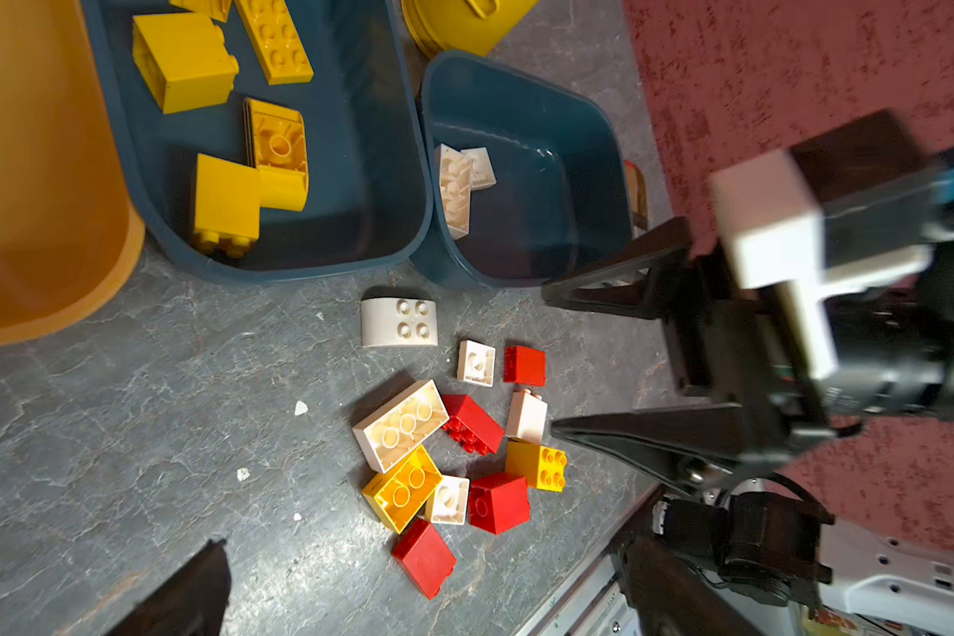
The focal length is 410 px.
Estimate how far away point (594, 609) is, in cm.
40.6
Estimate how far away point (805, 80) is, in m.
0.521
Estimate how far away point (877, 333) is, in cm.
16.9
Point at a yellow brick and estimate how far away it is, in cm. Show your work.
Pixel: (186, 64)
Edges: (137, 67), (226, 51)
Size in pixels = √((226 - 137)² + (67 - 51)²) = 90 px
Actual size ≈ 4.8 cm
Distance = focal length · actual size / size in pixels = 410 · 4.8 / 90 = 21.9 cm
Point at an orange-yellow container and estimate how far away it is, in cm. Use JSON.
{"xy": [464, 9], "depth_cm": 31.7}
